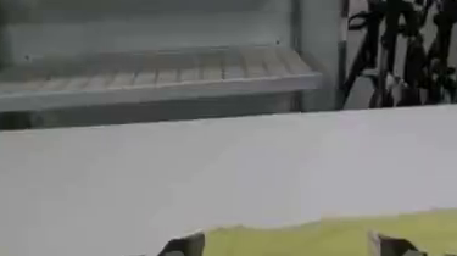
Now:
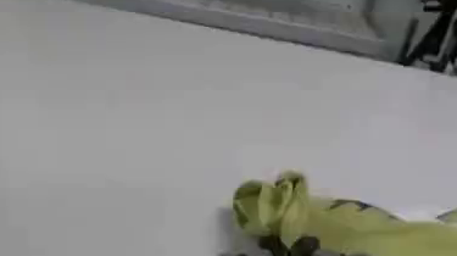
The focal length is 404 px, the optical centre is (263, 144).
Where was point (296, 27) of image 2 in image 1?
[230, 81]
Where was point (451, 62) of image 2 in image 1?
[390, 73]
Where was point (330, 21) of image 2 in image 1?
[263, 64]
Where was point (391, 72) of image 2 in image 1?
[332, 123]
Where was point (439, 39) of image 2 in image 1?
[372, 53]
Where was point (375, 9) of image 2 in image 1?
[303, 39]
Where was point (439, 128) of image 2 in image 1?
[395, 185]
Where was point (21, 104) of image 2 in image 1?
out of view
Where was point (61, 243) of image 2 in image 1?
out of view
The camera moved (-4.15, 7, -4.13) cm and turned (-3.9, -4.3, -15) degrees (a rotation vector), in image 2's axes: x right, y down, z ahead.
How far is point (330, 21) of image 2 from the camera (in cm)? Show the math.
Same point in image 1: (263, 64)
Lens distortion: small
Corrected for the turn = (263, 64) rotated by (3.9, 4.3, 15) degrees = (318, 42)
Disparity in y = 42 - 21 = 21 px
Pixels from centre = 42 - 144 = -102 px
Depth = (focal length * move down - pixels from centre * move ahead) / disparity = (404 * 7 - (-102) * (-4.13)) / 21 = (2828 - 421.26) / 21 = 2406.74 / 21 = 114.6 cm
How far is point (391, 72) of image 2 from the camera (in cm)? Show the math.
Same point in image 1: (332, 123)
Lens distortion: small
Corrected for the turn = (332, 123) rotated by (3.9, 4.3, 15) degrees = (371, 118)
Disparity in y = 118 - 72 = 46 px
Pixels from centre = 118 - 144 = -26 px
Depth = (focal length * move down - pixels from centre * move ahead) / disparity = (404 * 7 - (-26) * (-4.13)) / 46 = (2828 - 107.38) / 46 = 2720.62 / 46 = 59.1 cm
